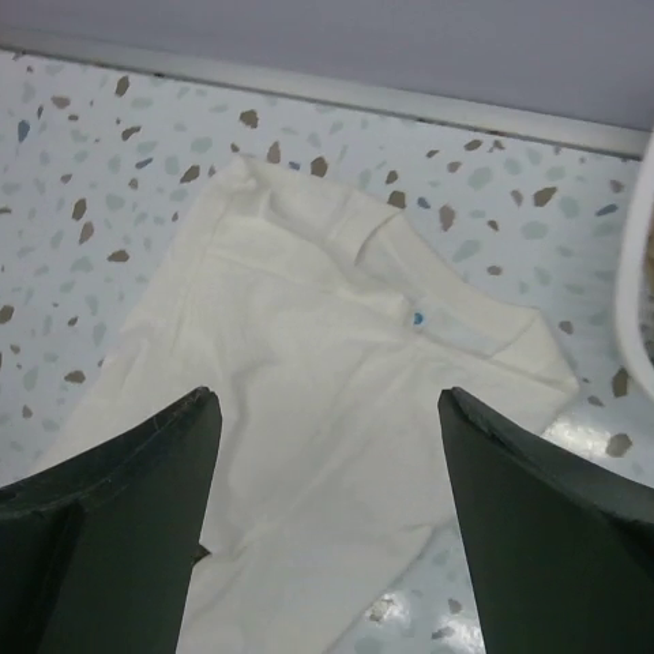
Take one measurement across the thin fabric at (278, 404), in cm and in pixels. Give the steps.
Physical size ≈ 29.8 cm
Endpoints: (151, 279), (424, 546)
Apparent size = sqrt((424 - 151)^2 + (546 - 279)^2) = 382 px
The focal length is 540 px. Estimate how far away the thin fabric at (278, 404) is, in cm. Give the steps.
Depth = focal length * physical size / apparent size = 540 * 29.8 / 382 = 42.1 cm
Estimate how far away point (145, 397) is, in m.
0.429
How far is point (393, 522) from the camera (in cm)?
38.7
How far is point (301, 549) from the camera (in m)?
0.393
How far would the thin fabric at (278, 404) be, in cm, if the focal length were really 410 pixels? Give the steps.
Depth = focal length * physical size / apparent size = 410 * 29.8 / 382 = 32.0 cm
